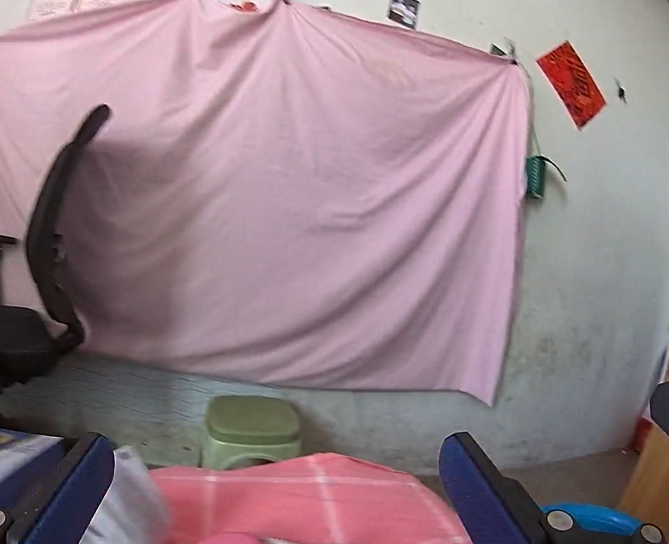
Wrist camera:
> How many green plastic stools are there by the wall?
Just one.
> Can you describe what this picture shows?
It shows a room with a large cloth hung across a pale wall, a black office chair on the left, a low stool by the wall and a checked cloth in front, with parts of a gripper at the bottom edge.
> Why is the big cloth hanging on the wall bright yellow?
The big cloth hanging on the wall is pink, not yellow.
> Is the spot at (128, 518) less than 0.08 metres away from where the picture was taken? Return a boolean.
false
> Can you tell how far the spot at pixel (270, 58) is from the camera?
0.983 metres
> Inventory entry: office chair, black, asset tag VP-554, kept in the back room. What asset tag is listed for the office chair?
The asset tag listed for the office chair is VP-554.
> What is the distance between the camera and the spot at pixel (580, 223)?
1.290 metres
